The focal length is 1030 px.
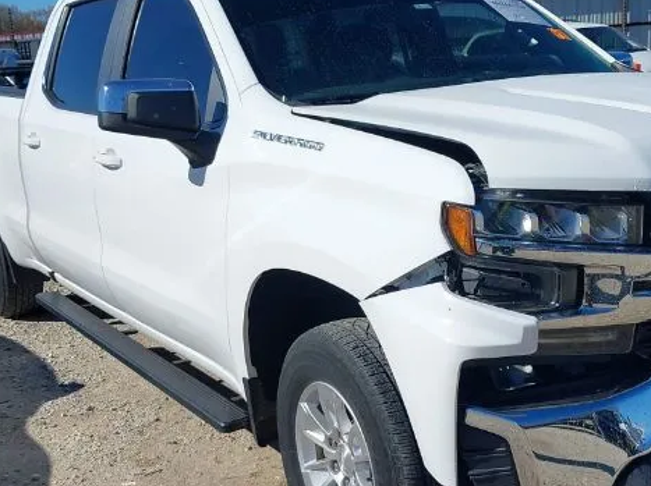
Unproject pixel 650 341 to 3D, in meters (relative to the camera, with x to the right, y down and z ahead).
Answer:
(0.83, 0.25, 2.56)

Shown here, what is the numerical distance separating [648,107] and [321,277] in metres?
1.06

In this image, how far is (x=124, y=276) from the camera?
14.4 feet

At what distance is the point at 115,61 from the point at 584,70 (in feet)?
6.56

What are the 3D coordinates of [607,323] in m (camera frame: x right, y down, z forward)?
(0.69, 0.20, 2.48)

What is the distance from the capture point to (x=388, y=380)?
281 cm

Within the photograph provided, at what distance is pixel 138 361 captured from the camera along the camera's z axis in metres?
4.38

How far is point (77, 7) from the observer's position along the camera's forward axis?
5.25 metres

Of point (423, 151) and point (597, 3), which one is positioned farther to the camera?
point (597, 3)

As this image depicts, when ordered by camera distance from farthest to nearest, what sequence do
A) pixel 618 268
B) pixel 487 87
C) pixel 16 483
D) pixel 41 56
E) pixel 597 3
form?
1. pixel 597 3
2. pixel 41 56
3. pixel 16 483
4. pixel 487 87
5. pixel 618 268

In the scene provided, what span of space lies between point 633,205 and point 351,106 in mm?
1113

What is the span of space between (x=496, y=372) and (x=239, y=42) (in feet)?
5.60

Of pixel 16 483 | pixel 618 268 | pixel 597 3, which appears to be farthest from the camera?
pixel 597 3

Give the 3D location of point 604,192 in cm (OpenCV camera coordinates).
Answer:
(68, -12, 247)

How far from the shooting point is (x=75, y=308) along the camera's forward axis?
5.37m

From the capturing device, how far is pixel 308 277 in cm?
321

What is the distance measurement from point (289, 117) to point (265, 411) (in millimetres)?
1041

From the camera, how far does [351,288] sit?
2.84 metres

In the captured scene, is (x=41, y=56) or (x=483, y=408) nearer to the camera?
(x=483, y=408)

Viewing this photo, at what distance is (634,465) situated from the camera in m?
2.44

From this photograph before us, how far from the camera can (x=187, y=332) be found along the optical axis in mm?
3969

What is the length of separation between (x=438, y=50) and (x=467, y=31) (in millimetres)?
240
